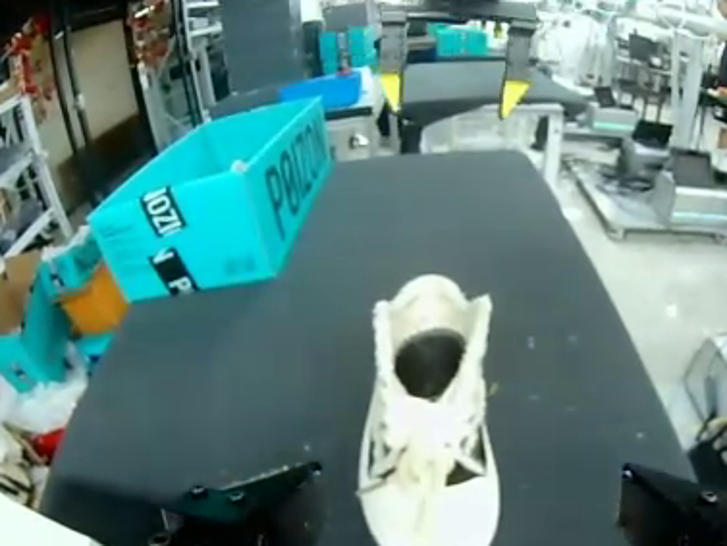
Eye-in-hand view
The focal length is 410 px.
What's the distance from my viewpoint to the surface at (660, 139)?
about 76.1 in
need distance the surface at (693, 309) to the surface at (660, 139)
about 50.5 in
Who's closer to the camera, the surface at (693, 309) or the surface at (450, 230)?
the surface at (450, 230)
